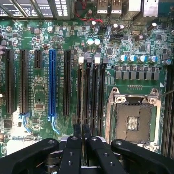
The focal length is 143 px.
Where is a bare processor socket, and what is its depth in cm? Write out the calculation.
Pixel: (132, 121)
Endpoints: (106, 116), (159, 119)
Size in the image = sqrt((159 - 106)^2 + (119 - 116)^2) = 53 px
Physical size ≈ 7.6 cm
Distance from the camera = focal length * physical size / size in the image = 143 * 7.6 / 53 = 20.5 cm
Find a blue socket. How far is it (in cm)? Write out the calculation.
Pixel: (52, 83)
Endpoints: (52, 116), (53, 49)
Size in the image = sqrt((53 - 52)^2 + (116 - 49)^2) = 67 px
Physical size ≈ 9.0 cm
Distance from the camera = focal length * physical size / size in the image = 143 * 9.0 / 67 = 19.2 cm
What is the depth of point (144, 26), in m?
0.192
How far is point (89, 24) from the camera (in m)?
0.194
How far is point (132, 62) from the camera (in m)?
0.197
